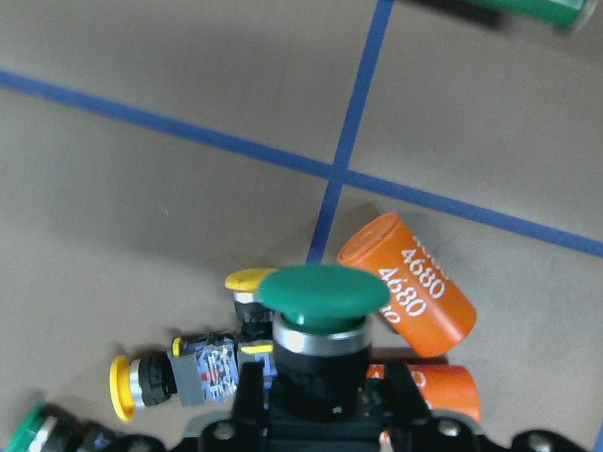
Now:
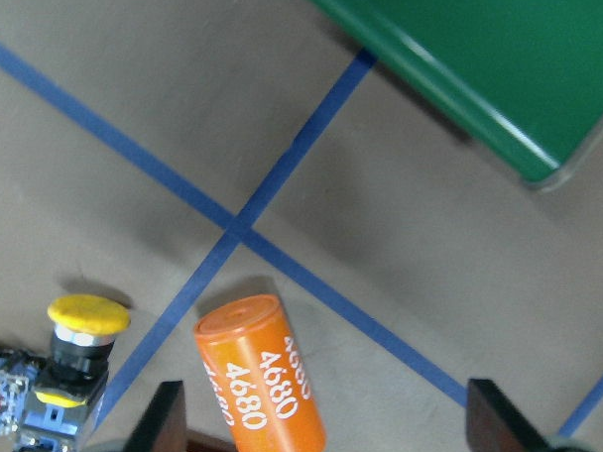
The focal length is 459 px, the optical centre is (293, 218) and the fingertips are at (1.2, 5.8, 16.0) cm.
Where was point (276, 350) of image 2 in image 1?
[411, 247]
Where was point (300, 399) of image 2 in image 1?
[443, 280]
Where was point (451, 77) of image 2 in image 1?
out of view
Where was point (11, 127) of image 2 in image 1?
[142, 161]
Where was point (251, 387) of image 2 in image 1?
[404, 281]
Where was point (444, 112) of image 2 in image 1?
[469, 1]
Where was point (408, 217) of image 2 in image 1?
[469, 110]
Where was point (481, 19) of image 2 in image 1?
out of view
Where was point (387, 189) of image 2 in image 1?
[443, 94]
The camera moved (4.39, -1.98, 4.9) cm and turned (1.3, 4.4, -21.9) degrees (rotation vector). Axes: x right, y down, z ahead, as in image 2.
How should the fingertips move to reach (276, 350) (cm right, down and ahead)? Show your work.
In image 1: (411, 247)
Lens distortion: small
Corrected for the turn = (411, 247) rotated by (-1.3, -4.4, 21.9) degrees = (354, 292)
Parallax in x = 354 − 276 = 78 px
Pixels from centre = 354 − 293 = 61 px
Depth = (focal length × move right − pixels from centre × move ahead) ÷ parallax = (459 × 4.39 − 61 × 4.9) ÷ 78 = (2015.01 − 298.9) ÷ 78 = 1716.11 ÷ 78 = 22.0 cm
Right of the camera = (x − centre x) × depth ÷ focal length = (276 − 293) × 22.0 ÷ 459 = -0.8 cm
Down from the camera = (y − centre y) × depth ÷ focal length = (350 − 218) × 22.0 ÷ 459 = 6.3 cm
From the fingertips = (right, down, depth) − fingertips = (-0.8, 6.3, 22.0) − (1.2, 5.8, 16.0) = (-2.0, 0.5, 6.0) cm
Is that point where the fingertips would close? no
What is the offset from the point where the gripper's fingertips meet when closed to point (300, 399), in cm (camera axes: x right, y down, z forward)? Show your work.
In image 1: (443, 280)
Lens distortion: small
Corrected for the turn = (443, 280) rotated by (-1.3, -4.4, 21.9) degrees = (371, 333)
Parallax in x = 371 − 300 = 71 px
Pixels from centre = 371 − 293 = 78 px
Depth = (focal length × move right − pixels from centre × move ahead) ÷ parallax = (459 × 4.39 − 78 × 4.9) ÷ 71 = (2015.01 − 382.2) ÷ 71 = 1632.81 ÷ 71 = 23.0 cm
Right of the camera = (x − centre x) × depth ÷ focal length = (300 − 293) × 23.0 ÷ 459 = 0.4 cm
Down from the camera = (y − centre y) × depth ÷ focal length = (399 − 218) × 23.0 ÷ 459 = 9.1 cm
From the fingertips = (right, down, depth) − fingertips = (0.4, 9.1, 23.0) − (1.2, 5.8, 16.0) = (-0.8, 3.3, 7.0) cm
Is that point where the fingertips would close? no
